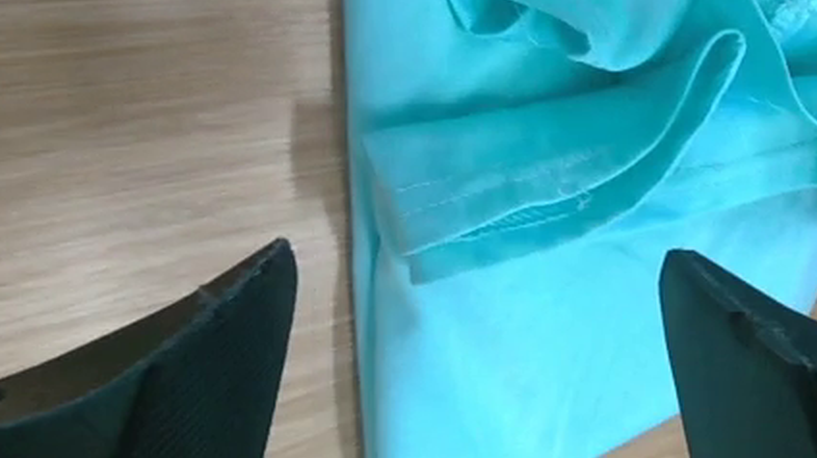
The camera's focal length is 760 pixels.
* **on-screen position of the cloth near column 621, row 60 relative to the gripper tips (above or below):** above
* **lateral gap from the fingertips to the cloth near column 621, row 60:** 39 mm to the right
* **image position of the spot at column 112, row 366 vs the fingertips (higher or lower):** lower
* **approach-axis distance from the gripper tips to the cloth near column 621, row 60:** 83 mm
